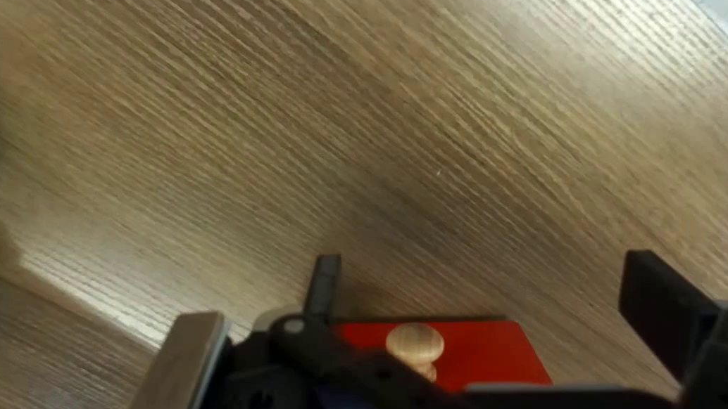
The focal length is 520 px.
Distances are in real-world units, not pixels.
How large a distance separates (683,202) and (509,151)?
0.09 metres

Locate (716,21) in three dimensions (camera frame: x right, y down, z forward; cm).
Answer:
(15.4, -8.0, 21.8)

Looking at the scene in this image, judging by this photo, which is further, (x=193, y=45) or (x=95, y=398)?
(x=95, y=398)

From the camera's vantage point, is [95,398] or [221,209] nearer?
[221,209]

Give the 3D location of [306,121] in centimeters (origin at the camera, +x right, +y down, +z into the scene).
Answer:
(-2.6, -3.8, 23.6)

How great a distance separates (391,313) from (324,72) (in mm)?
125

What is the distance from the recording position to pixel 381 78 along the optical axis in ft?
0.75

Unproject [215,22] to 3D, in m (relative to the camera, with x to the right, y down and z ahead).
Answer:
(-0.062, -0.077, 0.225)

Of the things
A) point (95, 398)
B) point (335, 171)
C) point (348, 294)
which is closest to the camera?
point (335, 171)

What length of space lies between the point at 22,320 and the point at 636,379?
32.6 centimetres

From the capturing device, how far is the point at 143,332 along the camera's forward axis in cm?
27.4

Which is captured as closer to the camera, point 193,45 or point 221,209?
point 193,45

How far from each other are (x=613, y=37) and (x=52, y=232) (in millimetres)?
274

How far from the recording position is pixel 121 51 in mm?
230

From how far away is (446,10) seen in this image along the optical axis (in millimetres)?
220

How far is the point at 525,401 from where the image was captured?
0.09 meters

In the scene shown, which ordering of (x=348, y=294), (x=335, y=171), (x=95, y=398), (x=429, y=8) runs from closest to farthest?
(x=429, y=8) < (x=335, y=171) < (x=348, y=294) < (x=95, y=398)

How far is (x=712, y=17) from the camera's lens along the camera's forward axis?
0.22 m

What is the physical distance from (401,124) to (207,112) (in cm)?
8.7

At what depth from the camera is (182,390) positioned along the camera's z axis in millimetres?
94

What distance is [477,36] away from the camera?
0.22m

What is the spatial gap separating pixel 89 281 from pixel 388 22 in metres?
0.19

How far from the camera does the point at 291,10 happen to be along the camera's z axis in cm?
22.2
